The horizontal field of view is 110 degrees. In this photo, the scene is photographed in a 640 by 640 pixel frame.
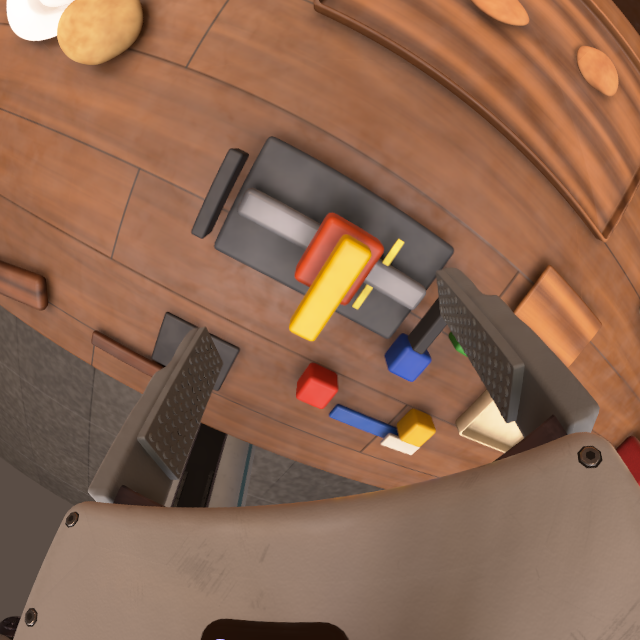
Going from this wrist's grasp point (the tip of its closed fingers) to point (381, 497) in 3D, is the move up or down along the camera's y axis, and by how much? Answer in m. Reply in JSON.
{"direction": "down", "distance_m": 0.026}

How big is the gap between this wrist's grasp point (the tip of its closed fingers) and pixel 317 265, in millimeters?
159

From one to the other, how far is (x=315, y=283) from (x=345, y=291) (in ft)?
0.086

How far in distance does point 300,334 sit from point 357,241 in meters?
0.097

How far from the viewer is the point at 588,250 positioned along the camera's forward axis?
1.208ft

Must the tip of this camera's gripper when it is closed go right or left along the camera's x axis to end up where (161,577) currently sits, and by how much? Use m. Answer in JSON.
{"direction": "left", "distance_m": 0.025}

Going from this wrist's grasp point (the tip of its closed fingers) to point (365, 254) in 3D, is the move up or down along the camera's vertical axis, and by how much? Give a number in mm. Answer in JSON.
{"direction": "up", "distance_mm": 53}

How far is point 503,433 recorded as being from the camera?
1.747ft

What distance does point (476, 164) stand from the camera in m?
0.327

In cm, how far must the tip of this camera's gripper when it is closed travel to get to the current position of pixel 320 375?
29.6

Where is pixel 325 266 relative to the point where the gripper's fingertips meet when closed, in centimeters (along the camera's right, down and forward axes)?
(0.4, -4.5, 12.8)

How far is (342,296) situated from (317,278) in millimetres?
26

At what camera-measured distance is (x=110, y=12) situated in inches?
7.71

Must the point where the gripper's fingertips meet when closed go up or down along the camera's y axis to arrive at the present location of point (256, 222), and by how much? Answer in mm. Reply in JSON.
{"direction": "up", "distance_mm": 97}

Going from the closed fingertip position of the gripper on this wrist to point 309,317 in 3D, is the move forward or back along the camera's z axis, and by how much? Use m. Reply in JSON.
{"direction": "forward", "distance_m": 0.144}

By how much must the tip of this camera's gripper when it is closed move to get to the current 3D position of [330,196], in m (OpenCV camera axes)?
(0.010, -0.127, 0.179)

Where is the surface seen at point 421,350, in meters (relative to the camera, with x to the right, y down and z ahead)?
(0.111, 0.033, 0.353)

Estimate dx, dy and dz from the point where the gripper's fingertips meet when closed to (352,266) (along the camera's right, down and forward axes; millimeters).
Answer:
(26, -44, 122)

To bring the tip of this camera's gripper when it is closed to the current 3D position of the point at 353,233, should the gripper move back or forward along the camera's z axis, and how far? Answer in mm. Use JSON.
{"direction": "forward", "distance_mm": 138}

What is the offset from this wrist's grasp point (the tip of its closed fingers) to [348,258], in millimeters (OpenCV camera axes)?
(22, -50, 118)
